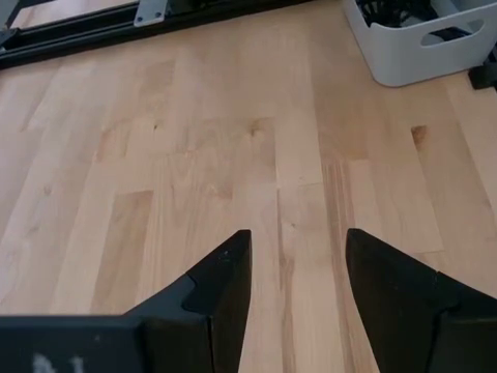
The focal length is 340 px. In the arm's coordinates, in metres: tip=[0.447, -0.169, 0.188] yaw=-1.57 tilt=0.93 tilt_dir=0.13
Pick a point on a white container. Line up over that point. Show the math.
White container: pixel (406, 62)
Where the gripper would land: (324, 339)
Gap right in the picture ≈ 0.108 m
Gap up in the picture ≈ 0.249 m
Picture right, in the arm's axes = (cos(yaw), sin(yaw)) = (cos(-1.57), sin(-1.57)) = (0.001, -1.000)
Picture up, in the arm's axes = (-sin(yaw), cos(yaw)) = (1.000, 0.001)
Move = gap right * picture right + gap up * picture up = 0.108 * (0.001, -1.000) + 0.249 * (1.000, 0.001) = (0.249, -0.108) m
New position = tip + move = (0.447, -0.169) + (0.249, -0.108) = (0.696, -0.277) m
Length of the move = sqrt(0.249^2 + (-0.108)^2) = 0.271 m
Lined up to begin with (within 0.02 m)? 0.271 >= 0.02, so no
